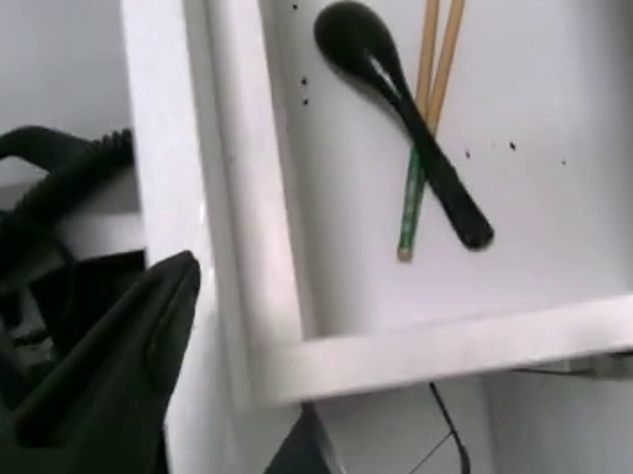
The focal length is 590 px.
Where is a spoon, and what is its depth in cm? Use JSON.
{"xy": [353, 34], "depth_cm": 32.5}
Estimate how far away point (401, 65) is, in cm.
34.4
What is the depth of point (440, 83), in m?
0.340
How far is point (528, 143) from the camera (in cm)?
33.8
